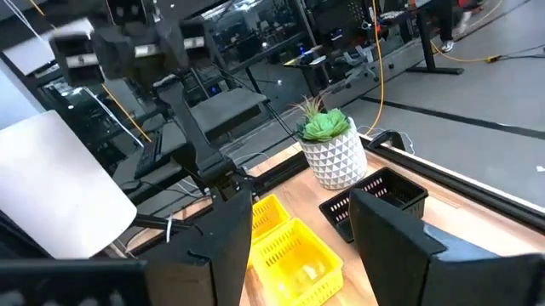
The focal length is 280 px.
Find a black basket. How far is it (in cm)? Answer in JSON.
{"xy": [385, 184], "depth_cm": 53.6}
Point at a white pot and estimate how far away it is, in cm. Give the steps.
Pixel: (335, 156)
Edges: (312, 169), (362, 145)
Size in the image = √((362 - 312)² + (169 - 145)²) = 55 px
Physical size ≈ 12.5 cm
Distance = focal length × physical size / size in the image = 280 × 12.5 / 55 = 63.6 cm
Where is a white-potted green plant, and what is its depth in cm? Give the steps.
Pixel: (326, 132)
Edges: (303, 151), (356, 130)
Size in the image = √((356 - 303)² + (151 - 130)²) = 57 px
Physical size ≈ 12.6 cm
Distance = focal length × physical size / size in the image = 280 × 12.6 / 57 = 61.9 cm
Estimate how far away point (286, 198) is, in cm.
70.1
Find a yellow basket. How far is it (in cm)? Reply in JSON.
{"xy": [298, 264], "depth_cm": 49.9}
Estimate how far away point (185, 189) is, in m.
1.131
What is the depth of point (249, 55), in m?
3.732
